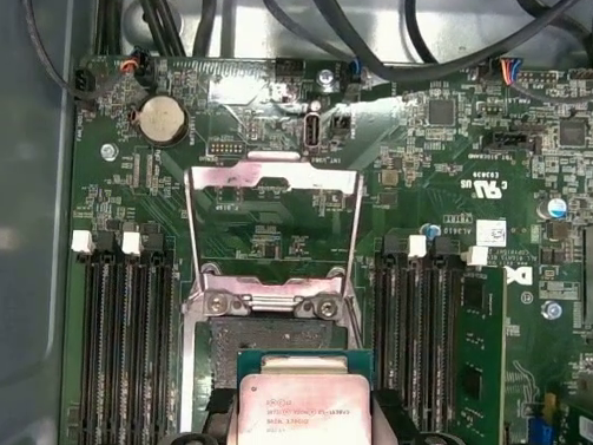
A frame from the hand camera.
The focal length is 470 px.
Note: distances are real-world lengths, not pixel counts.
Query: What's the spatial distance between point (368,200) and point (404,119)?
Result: 0.039 meters
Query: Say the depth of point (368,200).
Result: 0.206 meters
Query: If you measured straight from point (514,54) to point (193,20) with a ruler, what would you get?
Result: 0.153 meters
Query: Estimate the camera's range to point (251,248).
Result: 0.203 meters
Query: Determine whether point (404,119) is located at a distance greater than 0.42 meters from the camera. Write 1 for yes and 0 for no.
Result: 0
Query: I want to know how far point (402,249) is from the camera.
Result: 0.199 meters
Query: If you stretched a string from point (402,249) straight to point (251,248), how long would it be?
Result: 0.064 meters
